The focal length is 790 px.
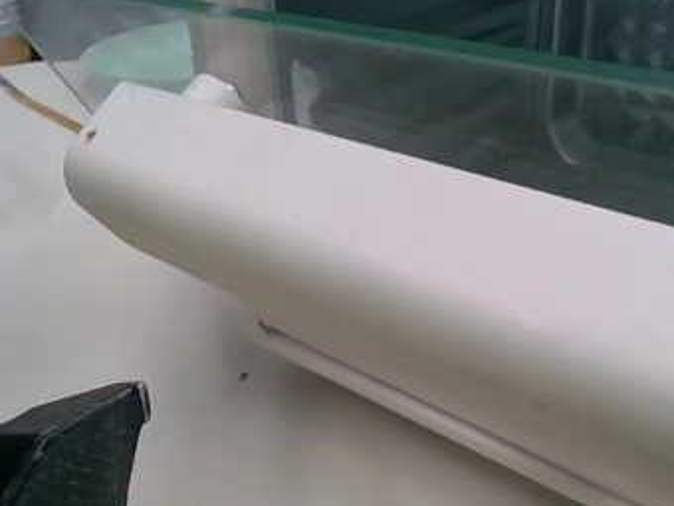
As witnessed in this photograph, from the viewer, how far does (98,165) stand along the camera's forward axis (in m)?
0.165

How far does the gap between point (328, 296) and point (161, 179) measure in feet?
0.151

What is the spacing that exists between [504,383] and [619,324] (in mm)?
20

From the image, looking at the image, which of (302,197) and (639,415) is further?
(302,197)

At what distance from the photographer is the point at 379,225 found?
0.121 m

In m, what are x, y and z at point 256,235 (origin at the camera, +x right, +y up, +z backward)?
(-0.013, 0.003, -0.134)

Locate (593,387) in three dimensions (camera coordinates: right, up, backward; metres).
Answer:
(0.029, -0.015, -0.086)

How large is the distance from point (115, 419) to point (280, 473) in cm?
18.0

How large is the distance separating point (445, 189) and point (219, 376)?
0.712 ft

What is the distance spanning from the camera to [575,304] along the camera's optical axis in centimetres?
9.1

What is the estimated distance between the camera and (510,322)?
0.097m

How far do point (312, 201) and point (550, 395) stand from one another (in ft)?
0.178

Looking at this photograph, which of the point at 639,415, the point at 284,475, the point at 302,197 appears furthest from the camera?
the point at 284,475

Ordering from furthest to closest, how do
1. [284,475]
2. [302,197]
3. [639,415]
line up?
[284,475] > [302,197] > [639,415]

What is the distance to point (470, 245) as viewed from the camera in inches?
4.25

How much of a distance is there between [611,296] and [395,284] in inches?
1.32

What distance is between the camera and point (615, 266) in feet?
0.300

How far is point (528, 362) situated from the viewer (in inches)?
3.72

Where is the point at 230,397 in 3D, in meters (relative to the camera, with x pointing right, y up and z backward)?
(-0.041, -0.056, -0.303)

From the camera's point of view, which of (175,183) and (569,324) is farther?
(175,183)

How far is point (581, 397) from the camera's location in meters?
0.088

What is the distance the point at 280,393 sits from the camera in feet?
0.994
